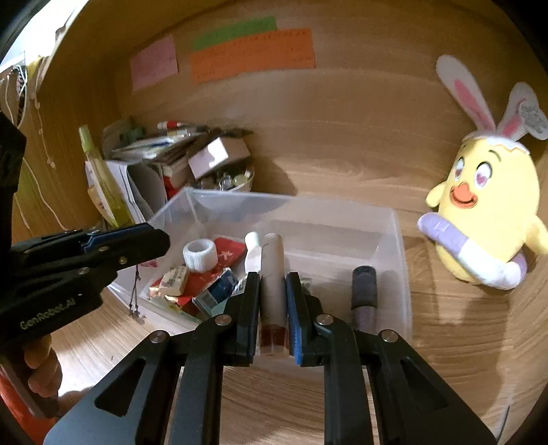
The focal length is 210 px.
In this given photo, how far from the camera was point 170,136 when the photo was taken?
0.878 feet

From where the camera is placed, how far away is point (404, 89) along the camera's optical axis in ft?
0.626

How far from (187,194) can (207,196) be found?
0.108ft

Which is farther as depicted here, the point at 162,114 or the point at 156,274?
the point at 162,114

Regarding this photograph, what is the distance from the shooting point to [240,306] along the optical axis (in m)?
0.092

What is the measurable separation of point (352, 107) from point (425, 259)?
0.226m

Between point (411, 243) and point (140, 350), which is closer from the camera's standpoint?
point (140, 350)

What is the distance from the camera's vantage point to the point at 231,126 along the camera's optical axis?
12.75 inches

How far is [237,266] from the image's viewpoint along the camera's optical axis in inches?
9.75

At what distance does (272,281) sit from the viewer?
11.7cm

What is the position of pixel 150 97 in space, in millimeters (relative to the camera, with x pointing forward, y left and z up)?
(330, 250, 273)

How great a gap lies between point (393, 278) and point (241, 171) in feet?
0.853

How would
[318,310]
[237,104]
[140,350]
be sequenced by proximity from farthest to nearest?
[237,104]
[318,310]
[140,350]

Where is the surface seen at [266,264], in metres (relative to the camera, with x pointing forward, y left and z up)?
(0.130, 0.002, -0.023)

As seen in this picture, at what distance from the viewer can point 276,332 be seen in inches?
3.75

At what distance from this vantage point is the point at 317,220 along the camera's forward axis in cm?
22.8

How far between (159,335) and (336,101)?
309 mm
